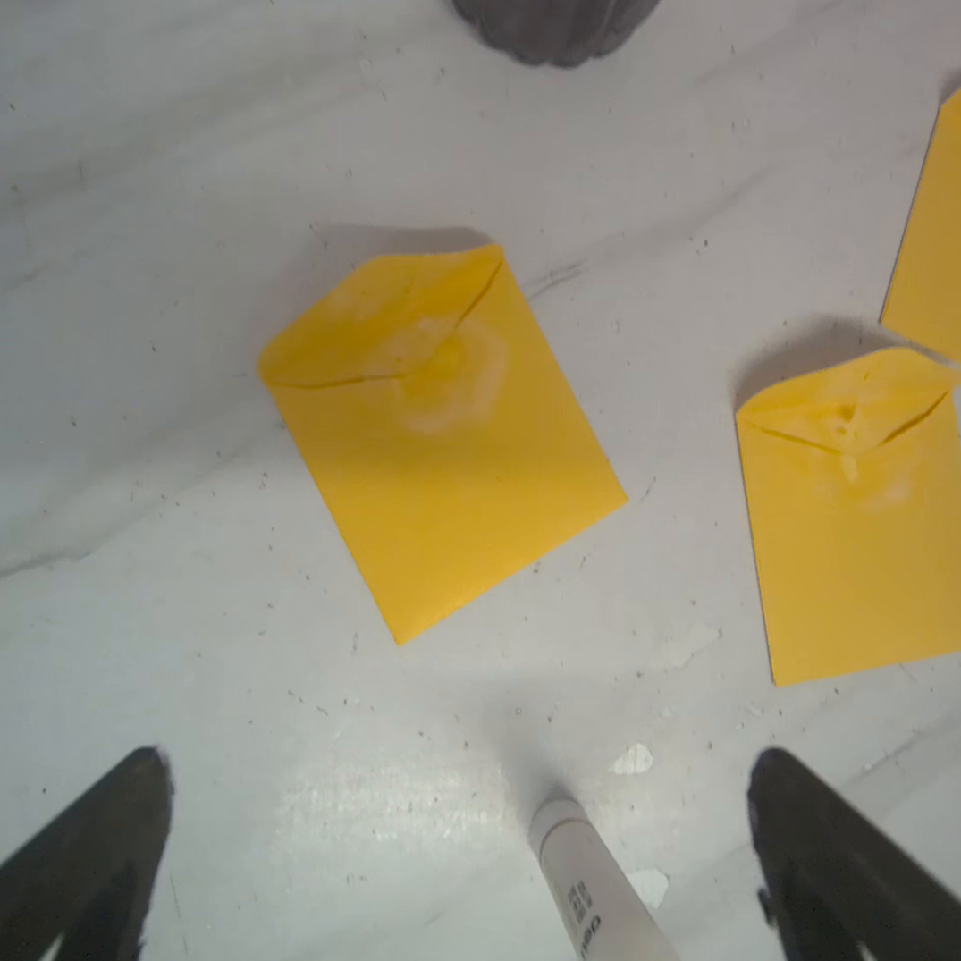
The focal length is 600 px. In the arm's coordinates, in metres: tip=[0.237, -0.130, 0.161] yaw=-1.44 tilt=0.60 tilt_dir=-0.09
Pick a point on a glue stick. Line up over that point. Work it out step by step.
Glue stick: at (598, 898)
Spot straight below the gripper: (412, 624)
Error right in the image ≈ 0.054 m
Error up in the image ≈ -0.071 m
Image right, in the arm's axes = (cos(yaw), sin(yaw)) = (cos(-1.44), sin(-1.44)) = (0.130, -0.991)
Image up, in the arm's axes = (-sin(yaw), cos(yaw)) = (0.991, 0.130)
Move = error right * image right + error up * image up = 0.054 * (0.130, -0.991) + (-0.071) * (0.991, 0.130) = (-0.063, -0.063) m
New position = tip + move = (0.237, -0.130) + (-0.063, -0.063) = (0.174, -0.193) m
Length of the move = sqrt((-0.063)^2 + (-0.063)^2) = 0.089 m
Lined up before moving (within 0.02 m)? 0.089 >= 0.02, so no
